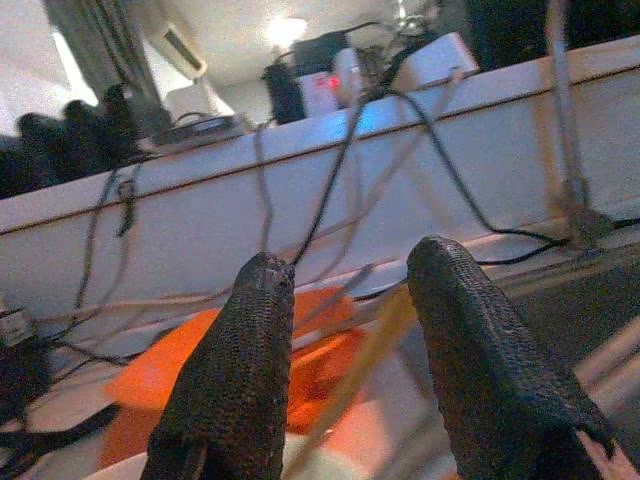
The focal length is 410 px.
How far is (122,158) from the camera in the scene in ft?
1.68

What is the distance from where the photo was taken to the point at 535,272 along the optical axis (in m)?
0.45

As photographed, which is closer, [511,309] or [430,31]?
[511,309]

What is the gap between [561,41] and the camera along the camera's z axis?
16.62 inches

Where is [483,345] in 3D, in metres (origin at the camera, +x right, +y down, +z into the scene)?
(0.025, 0.017, 0.064)

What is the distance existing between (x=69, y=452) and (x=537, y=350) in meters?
0.38

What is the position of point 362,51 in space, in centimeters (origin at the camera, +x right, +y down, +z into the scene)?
(5.0, -23.6, 50.7)

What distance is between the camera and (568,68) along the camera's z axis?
0.43 meters

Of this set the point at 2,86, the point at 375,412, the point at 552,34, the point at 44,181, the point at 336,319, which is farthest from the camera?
the point at 2,86

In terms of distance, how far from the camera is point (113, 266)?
1.588 ft

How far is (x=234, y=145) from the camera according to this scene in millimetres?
464

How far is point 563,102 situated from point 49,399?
2.084 ft

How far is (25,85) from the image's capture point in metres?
0.86

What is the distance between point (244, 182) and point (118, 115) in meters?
0.19

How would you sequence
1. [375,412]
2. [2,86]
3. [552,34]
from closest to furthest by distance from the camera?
[375,412], [552,34], [2,86]

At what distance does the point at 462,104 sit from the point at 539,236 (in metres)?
0.18

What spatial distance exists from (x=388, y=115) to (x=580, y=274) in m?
0.27

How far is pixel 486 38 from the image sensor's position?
0.55 metres

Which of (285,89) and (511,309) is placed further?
(285,89)

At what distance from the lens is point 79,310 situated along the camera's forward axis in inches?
19.05

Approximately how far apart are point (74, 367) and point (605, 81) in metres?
0.71

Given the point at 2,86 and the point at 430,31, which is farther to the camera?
the point at 2,86

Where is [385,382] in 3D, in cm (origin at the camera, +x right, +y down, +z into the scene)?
(4.8, 11.0, 31.0)
